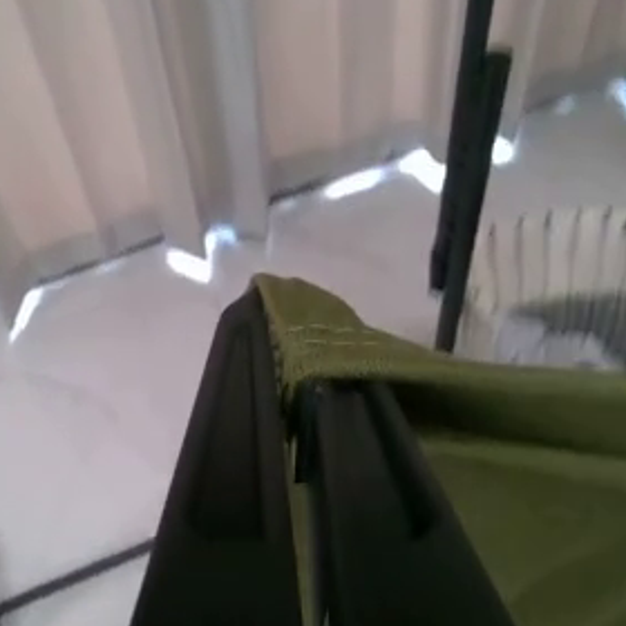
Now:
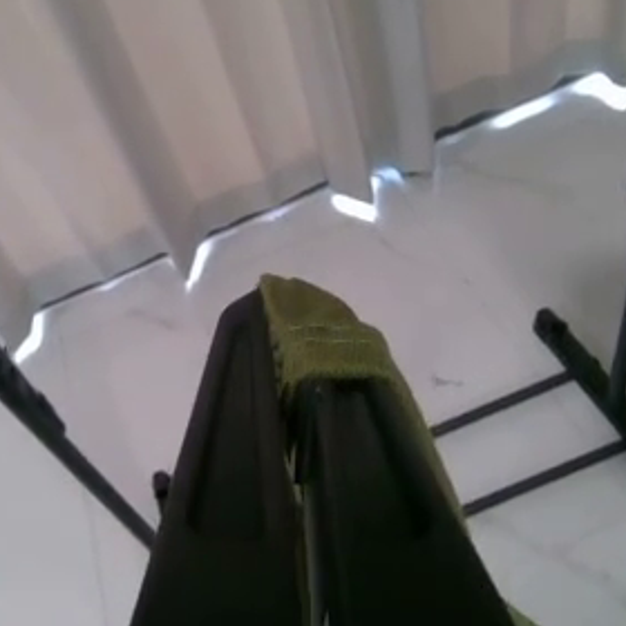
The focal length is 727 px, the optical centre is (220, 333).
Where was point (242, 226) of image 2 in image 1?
[73, 278]
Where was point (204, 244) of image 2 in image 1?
[32, 294]
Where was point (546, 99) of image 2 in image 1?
[374, 173]
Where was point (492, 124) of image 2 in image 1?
[325, 193]
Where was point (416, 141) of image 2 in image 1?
[251, 204]
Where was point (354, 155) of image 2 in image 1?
[188, 215]
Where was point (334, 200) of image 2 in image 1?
[168, 256]
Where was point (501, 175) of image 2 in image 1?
[329, 244]
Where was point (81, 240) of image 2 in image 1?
out of view
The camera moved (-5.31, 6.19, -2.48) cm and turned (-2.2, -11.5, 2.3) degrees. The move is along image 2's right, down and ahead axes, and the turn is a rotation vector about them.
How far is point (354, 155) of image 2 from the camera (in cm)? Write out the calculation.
Match in image 1: (188, 215)
Lens distortion: small
Without the rotation = (188, 215) rotated by (2.2, 11.5, -2.3) degrees = (330, 183)
Shift in y = 183 - 155 = 28 px
Pixels from centre = 183 - 333 = -150 px
Depth = (focal length * move down - pixels from centre * move ahead) / shift = (727 * 6.19 - (-150) * (-2.48)) / 28 = (4500.13 - 372) / 28 = 4128.13 / 28 = 147.4 cm
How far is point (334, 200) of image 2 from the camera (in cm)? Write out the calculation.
Match in image 1: (168, 256)
Lens distortion: small
Without the rotation = (168, 256) rotated by (2.2, 11.5, -2.3) degrees = (311, 226)
Shift in y = 226 - 200 = 26 px
Pixels from centre = 226 - 333 = -107 px
Depth = (focal length * move down - pixels from centre * move ahead) / shift = (727 * 6.19 - (-107) * (-2.48)) / 26 = (4500.13 - 265.36) / 26 = 4234.77 / 26 = 162.9 cm
